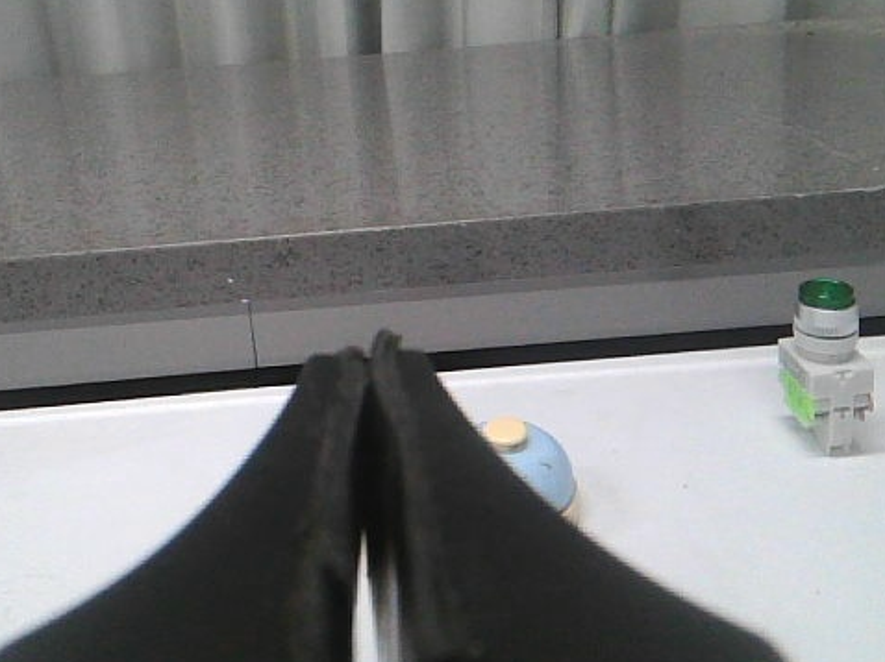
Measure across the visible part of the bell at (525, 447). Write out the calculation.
True size ≈ 4.8 cm
Edge pixels: (494, 419), (576, 494)
Size in pixels = sqrt((576 - 494)^2 + (494 - 419)^2) = 111 px
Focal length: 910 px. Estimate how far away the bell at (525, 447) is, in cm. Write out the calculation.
Depth = focal length * true size / size in pixels = 910 * 4.8 / 111 = 39.4 cm
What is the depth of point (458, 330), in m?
0.544
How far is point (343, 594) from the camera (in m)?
0.078
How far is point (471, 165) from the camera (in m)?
0.624
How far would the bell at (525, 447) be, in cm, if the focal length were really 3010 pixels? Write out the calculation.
Depth = focal length * true size / size in pixels = 3010 * 4.8 / 111 = 130.2 cm
